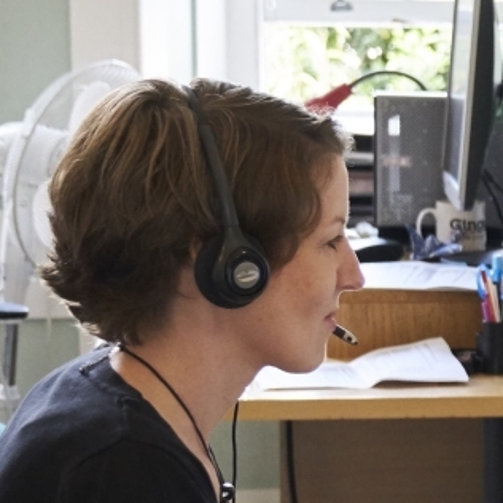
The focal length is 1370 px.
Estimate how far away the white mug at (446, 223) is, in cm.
282.8
